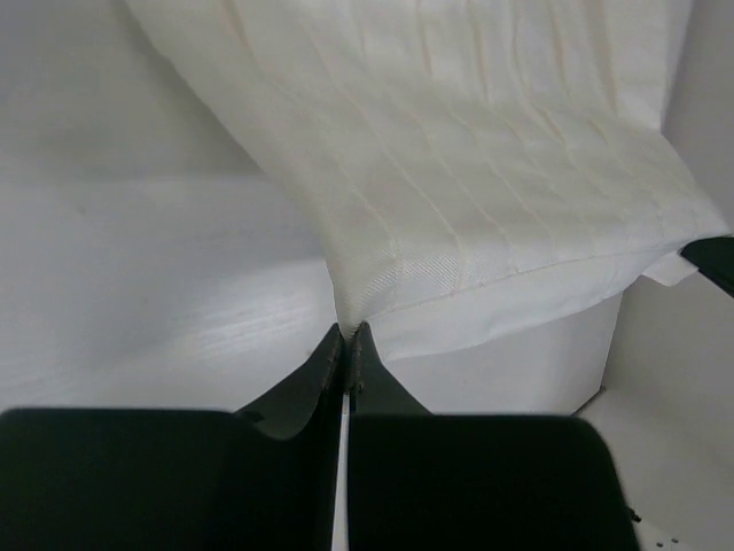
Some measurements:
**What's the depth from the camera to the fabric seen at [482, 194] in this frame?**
About 22.7 centimetres from the camera.

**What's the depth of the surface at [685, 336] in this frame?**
About 69.4 centimetres from the camera.

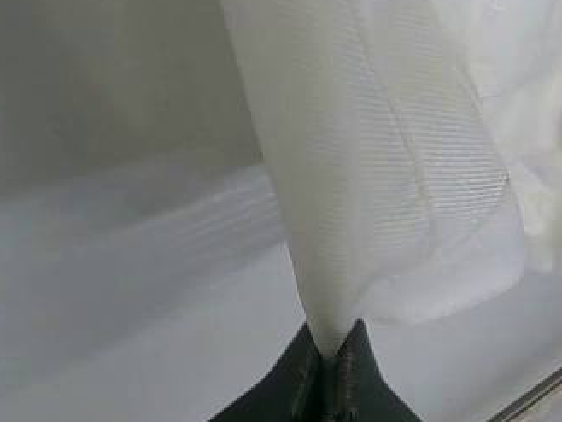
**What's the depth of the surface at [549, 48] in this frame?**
About 22.8 centimetres from the camera.

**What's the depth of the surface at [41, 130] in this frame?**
About 14.6 centimetres from the camera.

